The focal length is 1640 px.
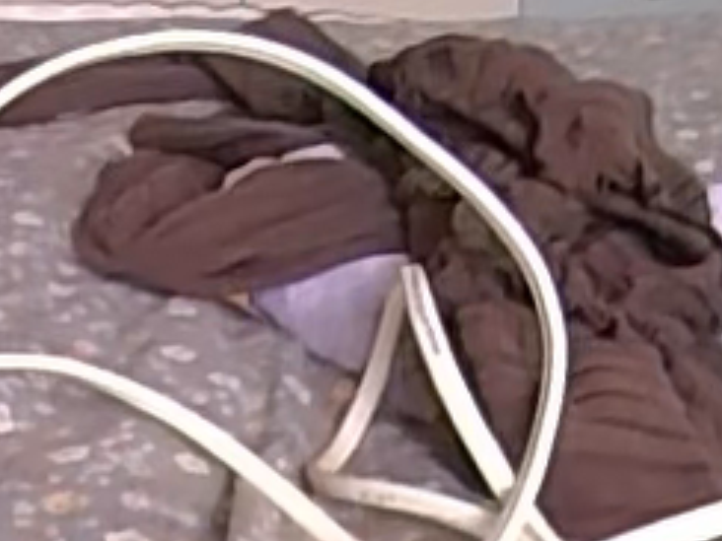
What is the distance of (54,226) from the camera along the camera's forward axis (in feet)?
2.254

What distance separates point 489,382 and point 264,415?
3.65 inches

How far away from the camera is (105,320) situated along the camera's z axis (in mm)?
626

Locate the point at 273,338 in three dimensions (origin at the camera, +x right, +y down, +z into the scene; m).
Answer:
(-0.033, 0.026, 0.626)

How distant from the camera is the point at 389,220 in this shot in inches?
24.86

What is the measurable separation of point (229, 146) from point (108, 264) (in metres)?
0.127

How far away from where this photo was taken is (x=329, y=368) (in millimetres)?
621

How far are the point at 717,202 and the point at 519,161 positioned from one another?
0.338 ft

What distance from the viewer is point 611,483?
0.484 meters

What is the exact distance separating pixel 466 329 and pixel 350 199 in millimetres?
132

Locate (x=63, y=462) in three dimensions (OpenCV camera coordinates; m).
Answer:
(-0.091, 0.059, 0.502)

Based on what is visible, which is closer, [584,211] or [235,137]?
[584,211]

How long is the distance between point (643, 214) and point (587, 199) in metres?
0.022

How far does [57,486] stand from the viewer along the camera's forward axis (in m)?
0.486

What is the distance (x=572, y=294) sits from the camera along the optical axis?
21.76 inches

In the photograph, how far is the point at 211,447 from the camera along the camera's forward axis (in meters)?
0.520

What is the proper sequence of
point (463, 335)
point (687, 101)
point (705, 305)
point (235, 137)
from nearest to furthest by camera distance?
1. point (463, 335)
2. point (705, 305)
3. point (235, 137)
4. point (687, 101)

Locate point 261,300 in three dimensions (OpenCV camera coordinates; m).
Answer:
(-0.039, 0.012, 0.638)

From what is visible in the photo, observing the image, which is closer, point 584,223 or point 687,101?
point 584,223

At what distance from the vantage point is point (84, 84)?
88.6 cm

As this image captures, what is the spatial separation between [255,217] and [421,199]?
0.064 metres

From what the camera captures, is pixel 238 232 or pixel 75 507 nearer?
pixel 75 507

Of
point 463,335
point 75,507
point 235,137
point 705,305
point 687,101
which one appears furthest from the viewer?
point 687,101
